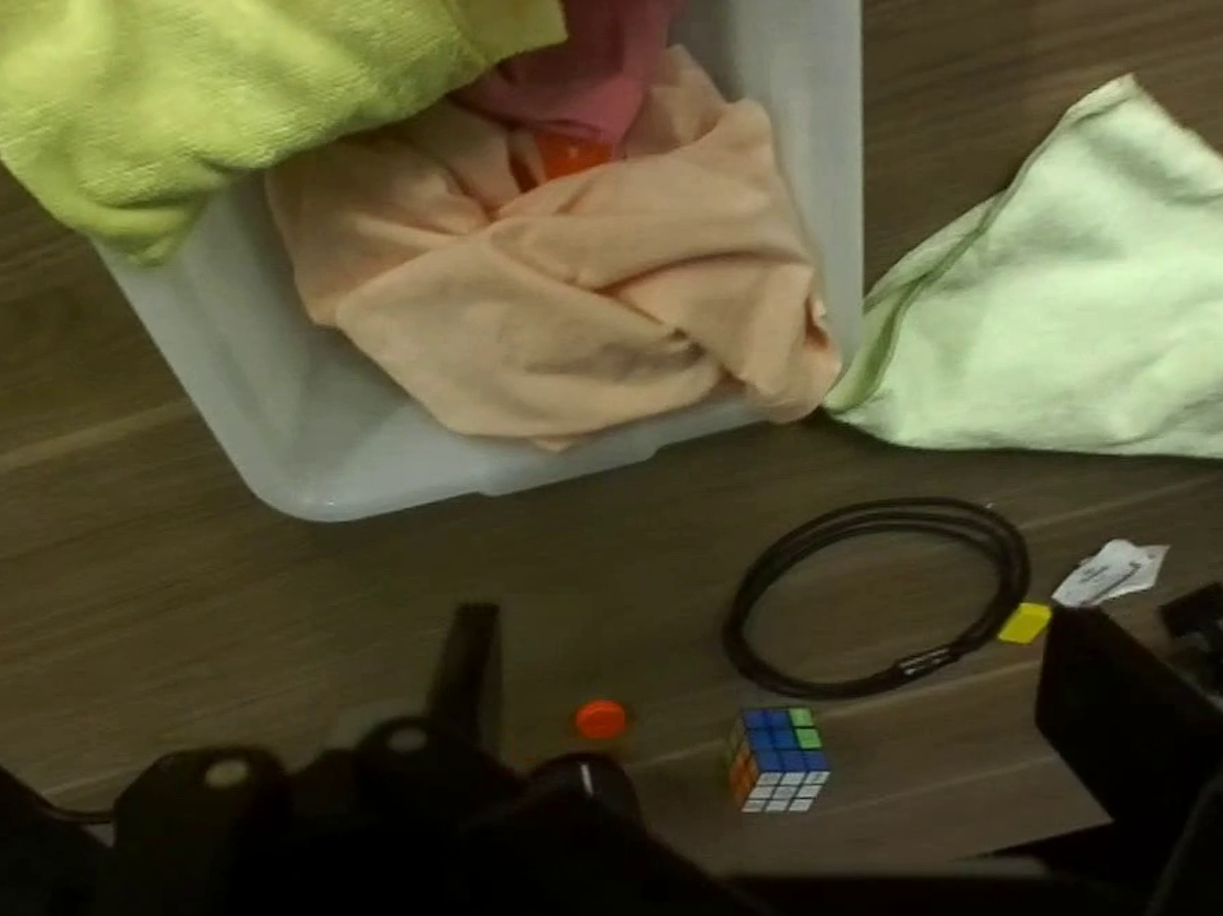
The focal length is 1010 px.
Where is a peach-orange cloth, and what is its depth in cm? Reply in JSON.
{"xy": [583, 297], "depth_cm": 38.4}
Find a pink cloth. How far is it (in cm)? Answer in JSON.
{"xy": [571, 87], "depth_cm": 38.2}
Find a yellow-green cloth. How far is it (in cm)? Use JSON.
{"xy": [1139, 311], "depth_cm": 52.8}
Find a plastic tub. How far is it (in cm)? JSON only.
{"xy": [339, 451], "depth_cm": 46.0}
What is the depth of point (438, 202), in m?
0.40
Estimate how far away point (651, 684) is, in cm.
74.8
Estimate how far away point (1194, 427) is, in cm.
57.4
